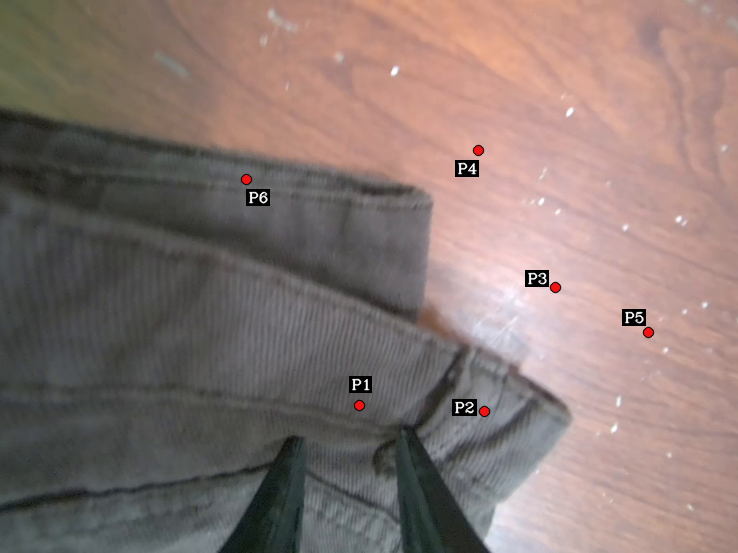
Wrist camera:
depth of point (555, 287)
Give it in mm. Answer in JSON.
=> {"result_mm": 106}
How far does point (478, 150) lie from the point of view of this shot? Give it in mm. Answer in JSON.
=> {"result_mm": 99}
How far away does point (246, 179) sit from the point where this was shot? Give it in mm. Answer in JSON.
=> {"result_mm": 95}
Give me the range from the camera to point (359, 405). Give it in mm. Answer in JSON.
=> {"result_mm": 102}
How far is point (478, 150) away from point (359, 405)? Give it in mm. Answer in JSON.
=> {"result_mm": 86}
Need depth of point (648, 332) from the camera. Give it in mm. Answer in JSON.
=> {"result_mm": 110}
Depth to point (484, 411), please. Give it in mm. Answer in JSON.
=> {"result_mm": 103}
